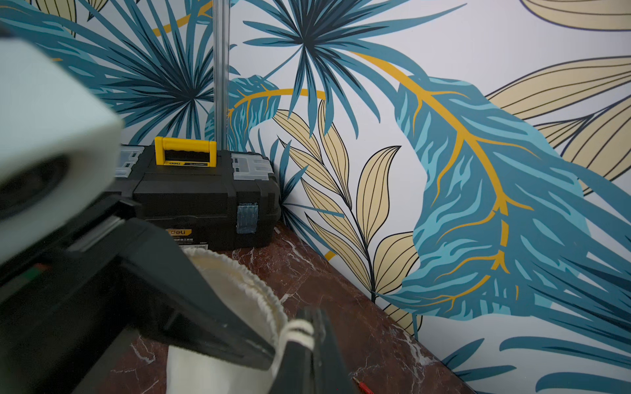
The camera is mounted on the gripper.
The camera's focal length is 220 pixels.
| the spot at (342, 81) vs the spot at (103, 222) nearer | spot at (103, 222) |
| sensor-to-spot at (569, 300) distance (cm) | 32.9 |
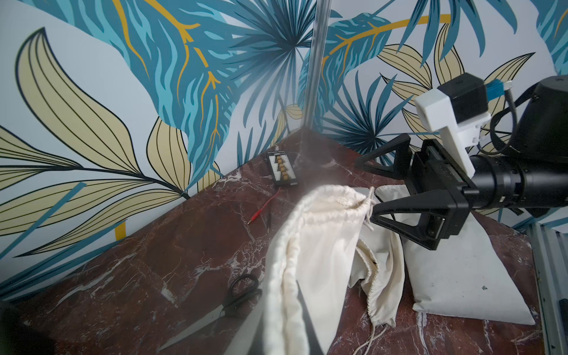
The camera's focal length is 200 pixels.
| the spot at (266, 37) vs the spot at (237, 270) nearer | spot at (237, 270) |
| sensor-to-spot at (235, 330) distance (cm) | 32.8 |
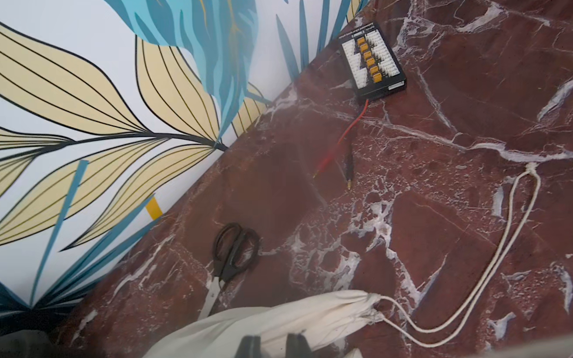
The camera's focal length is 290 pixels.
| the spot at (179, 4) vs the spot at (372, 336) nearer | spot at (372, 336) |
| sensor-to-spot at (343, 170) distance (cm) | 39.8 |
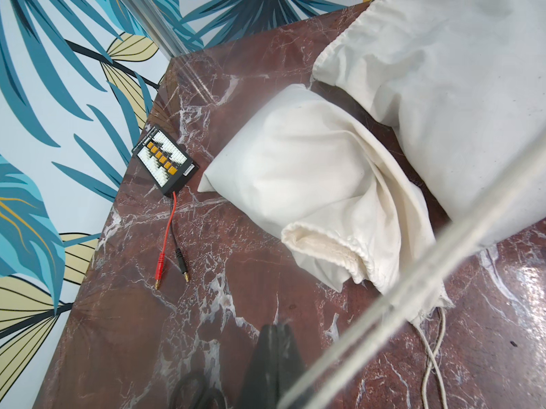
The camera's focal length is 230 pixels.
| the spot at (159, 137) vs the spot at (533, 92) nearer | spot at (533, 92) |
| sensor-to-spot at (322, 344) distance (cm) | 22.8 |
